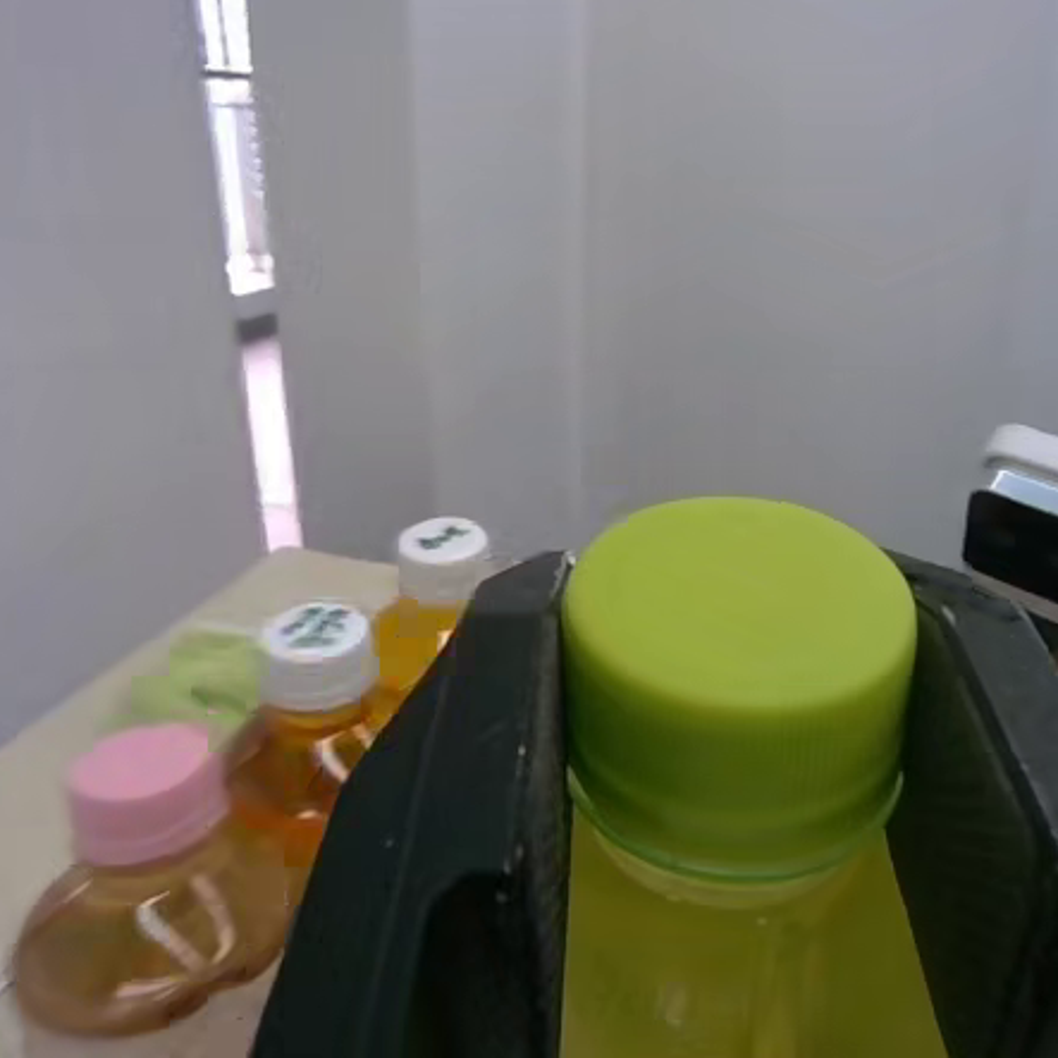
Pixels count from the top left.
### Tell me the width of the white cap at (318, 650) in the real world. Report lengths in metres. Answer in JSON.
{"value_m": 0.03}

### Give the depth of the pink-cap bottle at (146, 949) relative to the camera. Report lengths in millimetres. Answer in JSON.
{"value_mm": 212}

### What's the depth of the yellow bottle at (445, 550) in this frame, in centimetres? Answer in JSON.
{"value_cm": 30}

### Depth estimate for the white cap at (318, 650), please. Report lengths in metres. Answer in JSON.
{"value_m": 0.25}

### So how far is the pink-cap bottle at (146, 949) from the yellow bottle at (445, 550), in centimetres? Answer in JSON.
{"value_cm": 13}

